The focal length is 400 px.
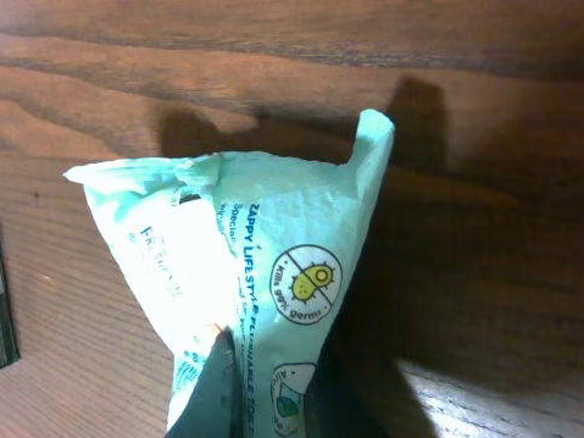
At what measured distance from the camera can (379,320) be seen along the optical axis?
97mm

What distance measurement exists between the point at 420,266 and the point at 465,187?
2.0 centimetres

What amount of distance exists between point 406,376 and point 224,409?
5.3 centimetres

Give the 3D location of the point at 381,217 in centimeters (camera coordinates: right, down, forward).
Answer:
(2.0, 0.0, 9.2)

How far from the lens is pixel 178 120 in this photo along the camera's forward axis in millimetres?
112

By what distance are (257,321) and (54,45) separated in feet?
0.408

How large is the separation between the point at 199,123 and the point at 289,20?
0.036 m

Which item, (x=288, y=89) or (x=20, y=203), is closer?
(x=288, y=89)

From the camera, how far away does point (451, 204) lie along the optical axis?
3.35 inches

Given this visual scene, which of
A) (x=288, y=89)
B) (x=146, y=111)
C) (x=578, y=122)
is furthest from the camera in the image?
(x=146, y=111)

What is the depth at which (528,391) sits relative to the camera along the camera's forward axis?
3.36 inches

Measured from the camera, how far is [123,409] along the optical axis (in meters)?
0.152

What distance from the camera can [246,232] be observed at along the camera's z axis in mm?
73

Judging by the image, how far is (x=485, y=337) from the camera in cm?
8.7

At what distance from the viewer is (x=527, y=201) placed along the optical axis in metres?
0.079

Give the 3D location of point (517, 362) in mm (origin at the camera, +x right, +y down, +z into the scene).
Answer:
(46, 30, 85)

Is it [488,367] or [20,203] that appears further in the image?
[20,203]

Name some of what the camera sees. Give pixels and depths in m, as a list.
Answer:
- mint-green wipes pack (235, 255): 0.075 m
